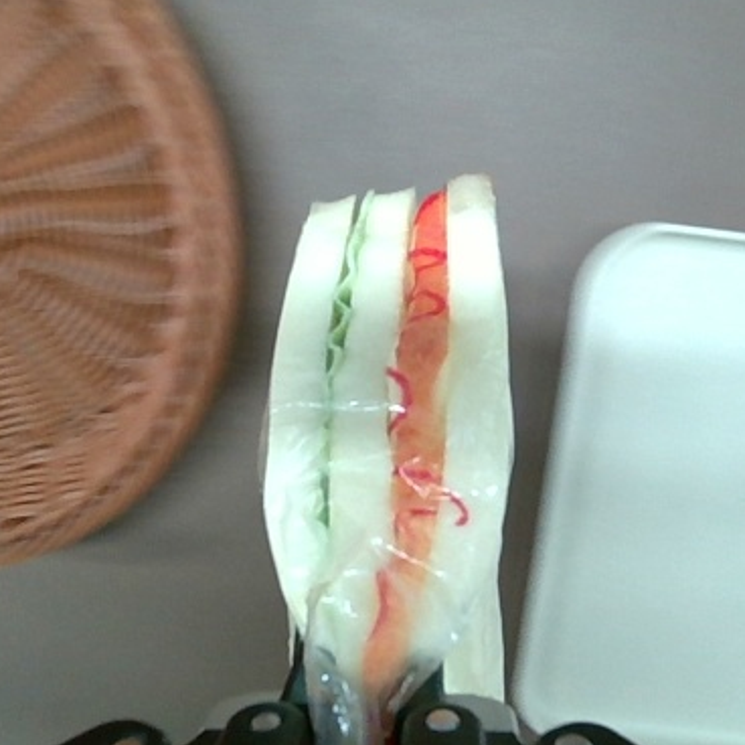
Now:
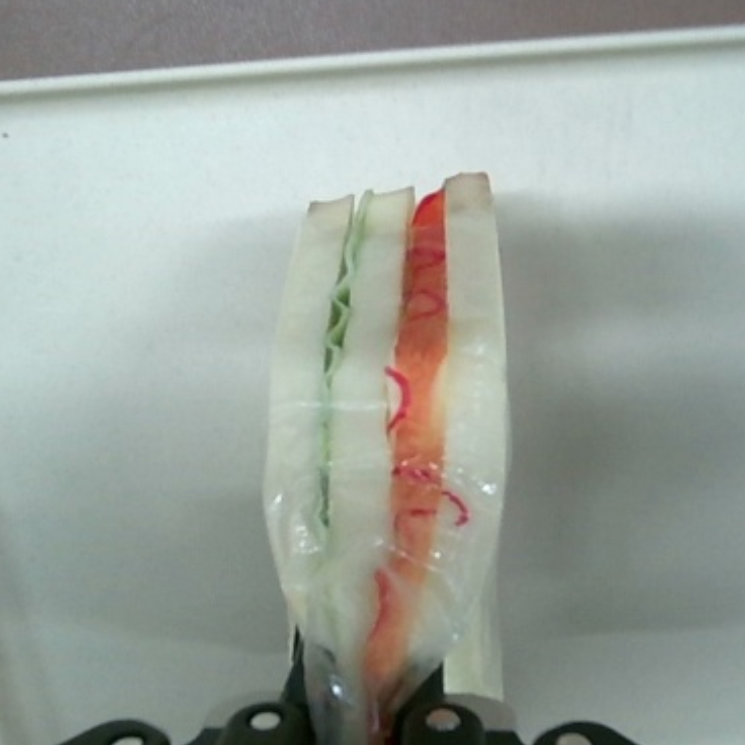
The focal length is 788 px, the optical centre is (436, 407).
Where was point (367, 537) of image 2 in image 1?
moved
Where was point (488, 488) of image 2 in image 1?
moved
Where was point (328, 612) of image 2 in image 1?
moved
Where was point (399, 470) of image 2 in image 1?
moved
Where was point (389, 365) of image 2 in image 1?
moved
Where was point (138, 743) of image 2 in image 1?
on the gripper
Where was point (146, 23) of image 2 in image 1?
out of view
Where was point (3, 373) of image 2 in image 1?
[638, 406]
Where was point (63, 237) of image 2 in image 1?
[719, 327]
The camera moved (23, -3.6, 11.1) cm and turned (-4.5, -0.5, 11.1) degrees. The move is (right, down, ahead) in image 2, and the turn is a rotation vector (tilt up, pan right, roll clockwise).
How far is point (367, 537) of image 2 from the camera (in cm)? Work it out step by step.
Same point in image 1: it moved, so can't triangulate
Depth ≈ 13.1 cm
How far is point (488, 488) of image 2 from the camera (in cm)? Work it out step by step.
Same point in image 1: it moved, so can't triangulate
Depth ≈ 13.6 cm
